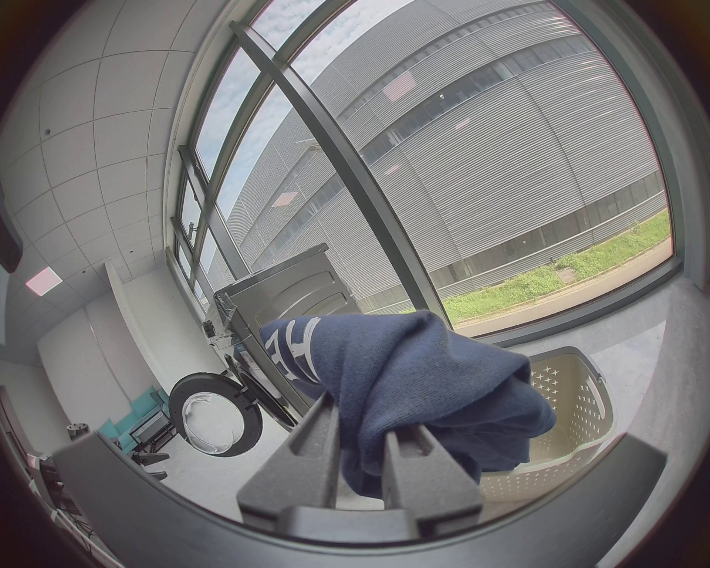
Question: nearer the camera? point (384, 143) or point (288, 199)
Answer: Point (384, 143).

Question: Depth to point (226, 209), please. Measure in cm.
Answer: 160.2cm.

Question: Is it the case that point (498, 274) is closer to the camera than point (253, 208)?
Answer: Yes.

